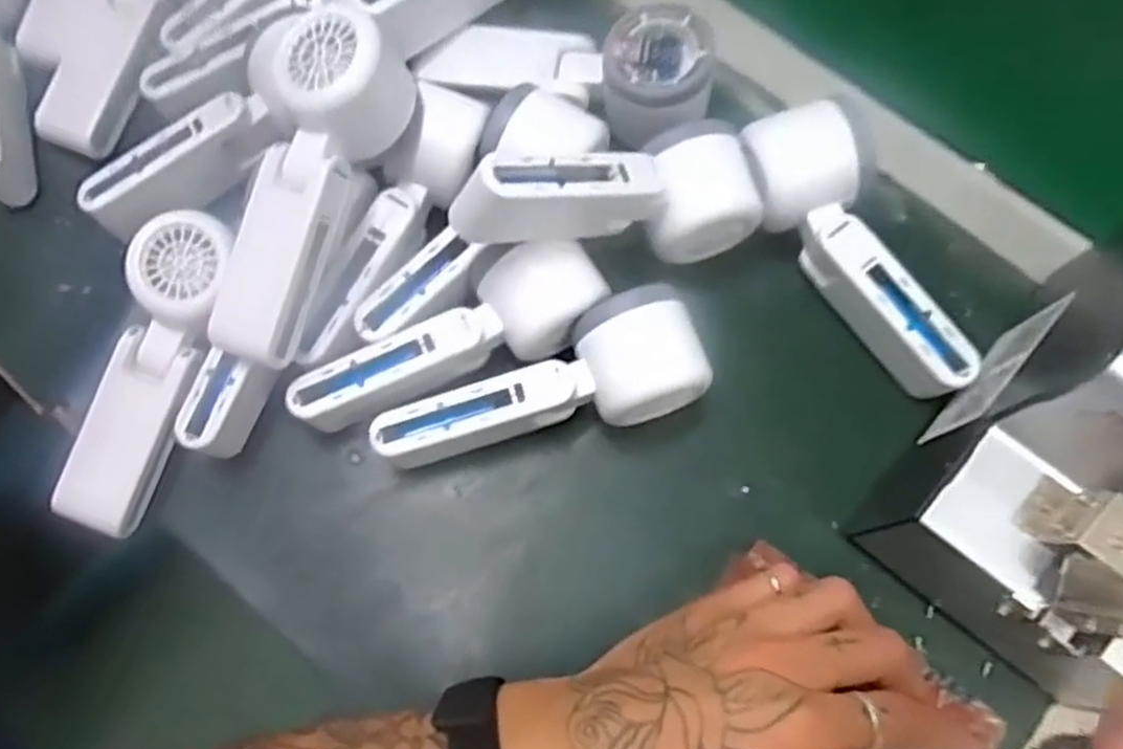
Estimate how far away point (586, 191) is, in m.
0.357
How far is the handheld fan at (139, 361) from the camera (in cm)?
40.4
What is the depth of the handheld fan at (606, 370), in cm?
39.8
